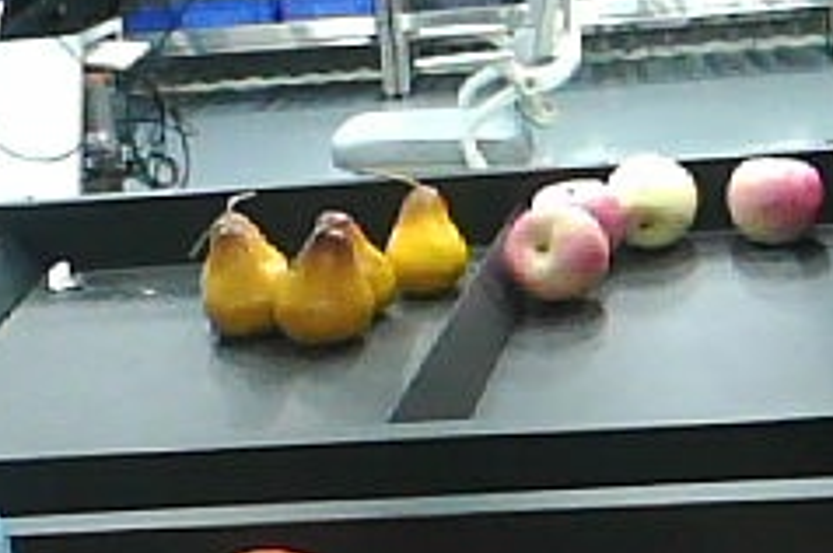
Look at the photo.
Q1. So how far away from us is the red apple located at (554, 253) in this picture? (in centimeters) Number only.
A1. 135

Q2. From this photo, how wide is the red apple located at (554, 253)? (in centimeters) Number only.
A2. 9

